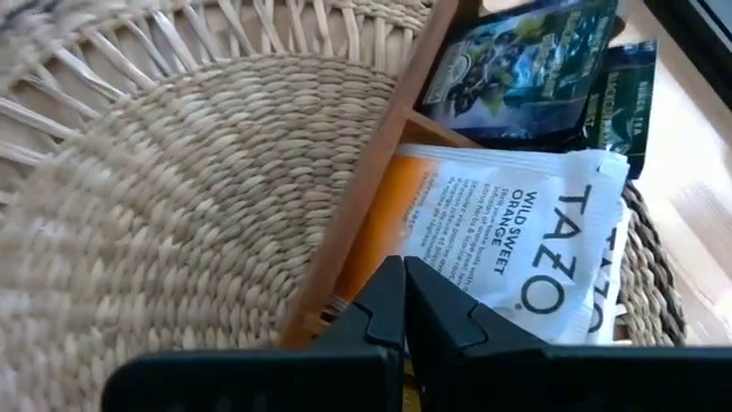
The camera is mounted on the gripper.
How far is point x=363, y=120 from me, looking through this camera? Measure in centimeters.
18.4 centimeters or so.
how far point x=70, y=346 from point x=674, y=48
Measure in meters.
Close to 0.379 meters.
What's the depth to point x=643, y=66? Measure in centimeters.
It's about 12.1 centimeters away.
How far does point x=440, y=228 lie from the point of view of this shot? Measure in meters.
That's 0.116 meters.
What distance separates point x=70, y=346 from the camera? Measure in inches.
About 5.2 inches from the camera.
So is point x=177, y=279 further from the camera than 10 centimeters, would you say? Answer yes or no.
Yes
